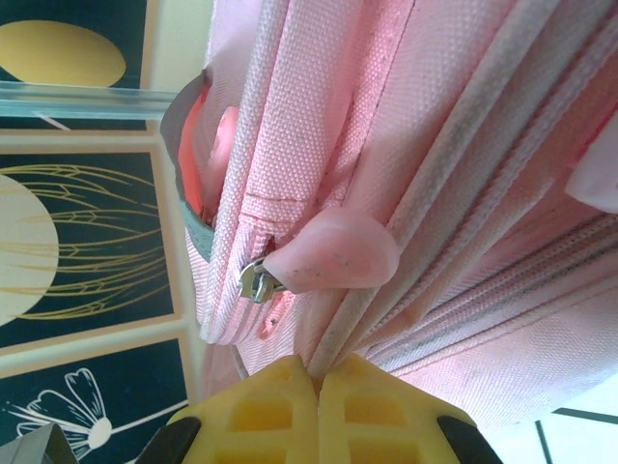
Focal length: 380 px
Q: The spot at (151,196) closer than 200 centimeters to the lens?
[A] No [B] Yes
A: [B]
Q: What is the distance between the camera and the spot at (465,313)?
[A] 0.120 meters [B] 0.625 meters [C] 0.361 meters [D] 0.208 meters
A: [A]
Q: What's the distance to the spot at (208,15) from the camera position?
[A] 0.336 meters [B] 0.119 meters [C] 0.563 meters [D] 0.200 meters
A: [C]
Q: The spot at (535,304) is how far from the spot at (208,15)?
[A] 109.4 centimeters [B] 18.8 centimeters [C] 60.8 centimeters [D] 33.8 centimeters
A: [C]
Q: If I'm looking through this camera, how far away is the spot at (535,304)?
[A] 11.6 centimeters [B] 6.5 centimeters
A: [A]
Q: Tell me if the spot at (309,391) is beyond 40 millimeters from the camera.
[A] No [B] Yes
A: [B]
